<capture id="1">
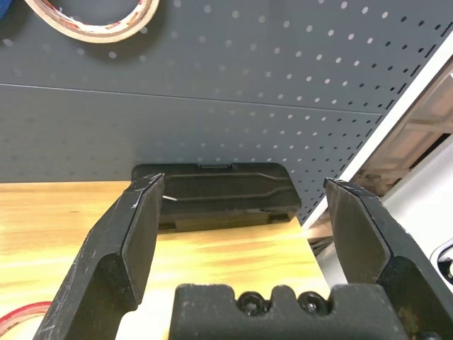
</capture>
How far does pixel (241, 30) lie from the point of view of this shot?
It's about 253 mm away.

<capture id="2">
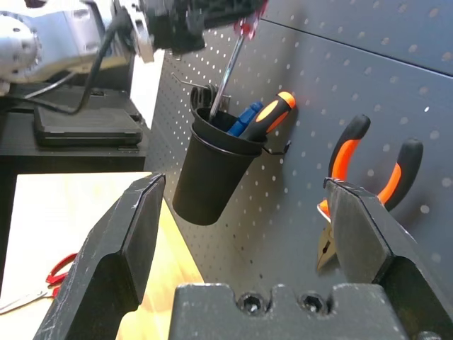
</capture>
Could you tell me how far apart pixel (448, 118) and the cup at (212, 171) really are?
Best guess: 200 mm.

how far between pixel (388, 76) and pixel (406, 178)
~95 mm

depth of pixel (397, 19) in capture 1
Somewhere near 283 mm.

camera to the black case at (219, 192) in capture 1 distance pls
Depth: 328 mm.

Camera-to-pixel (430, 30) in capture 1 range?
Maybe 302 mm.

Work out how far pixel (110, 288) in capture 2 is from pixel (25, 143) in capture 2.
Somewhere around 991 mm.

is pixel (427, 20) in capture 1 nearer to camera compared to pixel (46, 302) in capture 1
no

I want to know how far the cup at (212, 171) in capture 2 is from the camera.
294 mm from the camera.

